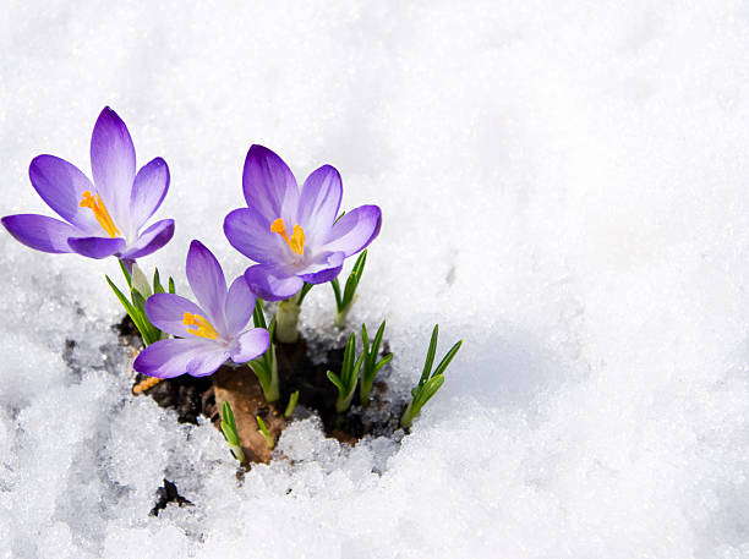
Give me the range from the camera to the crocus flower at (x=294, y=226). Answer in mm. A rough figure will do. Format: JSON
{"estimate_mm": 410}
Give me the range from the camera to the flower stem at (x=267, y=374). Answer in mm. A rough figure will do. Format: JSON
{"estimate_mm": 449}
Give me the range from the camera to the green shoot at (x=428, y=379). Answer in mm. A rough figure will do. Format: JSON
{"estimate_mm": 442}
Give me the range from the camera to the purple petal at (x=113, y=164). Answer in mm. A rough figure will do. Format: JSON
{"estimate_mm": 409}
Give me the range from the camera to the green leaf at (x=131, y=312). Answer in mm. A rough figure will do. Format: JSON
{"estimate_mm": 446}
